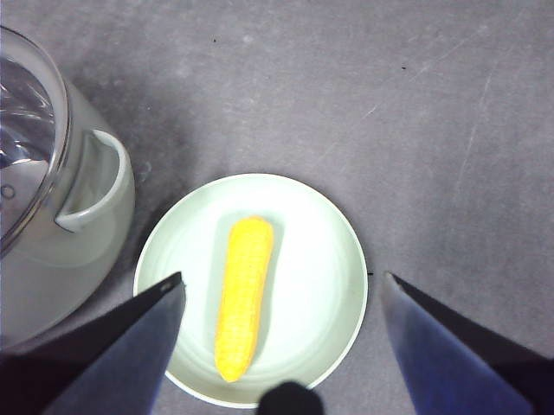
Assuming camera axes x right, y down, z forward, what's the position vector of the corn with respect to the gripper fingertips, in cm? (-3.4, 4.7, 18.4)
